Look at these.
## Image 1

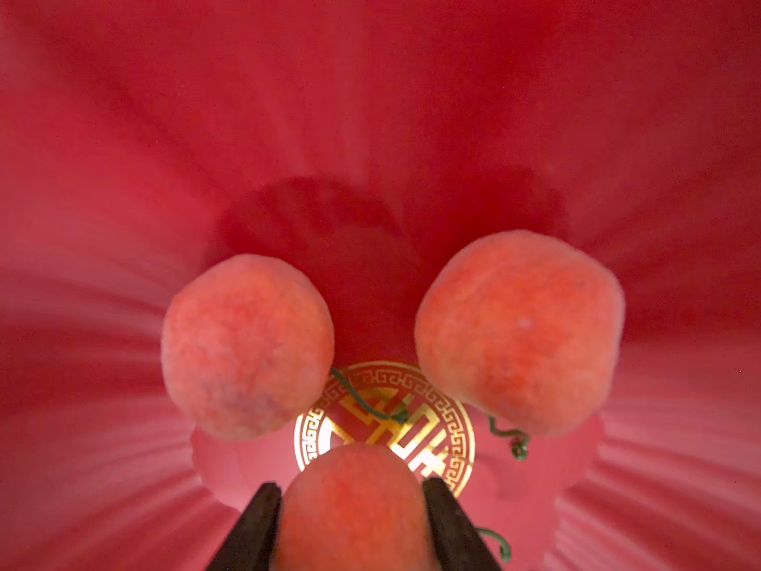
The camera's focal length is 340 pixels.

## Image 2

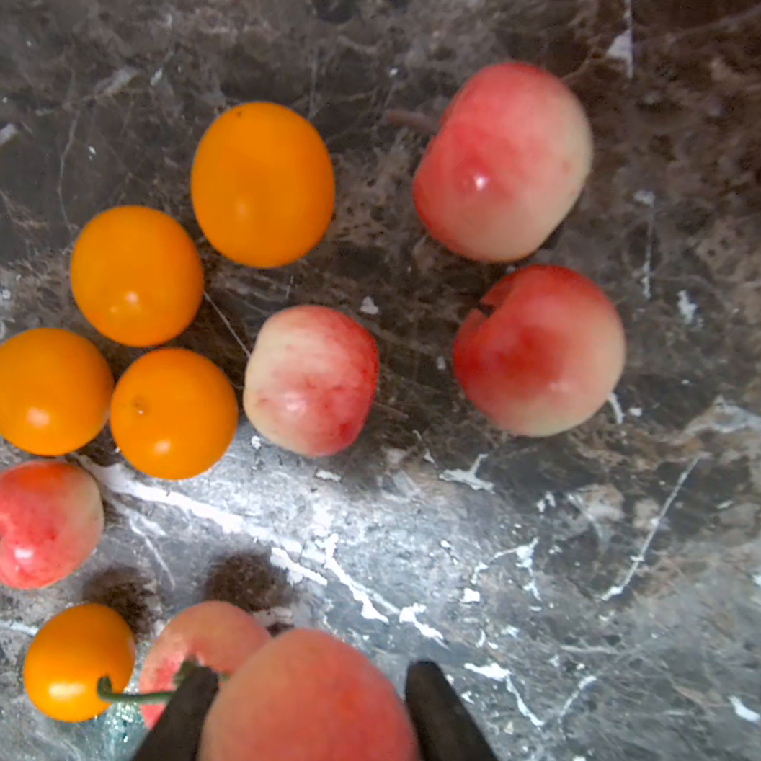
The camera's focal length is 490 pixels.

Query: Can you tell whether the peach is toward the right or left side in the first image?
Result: left
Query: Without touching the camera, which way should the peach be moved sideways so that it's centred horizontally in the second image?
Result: left
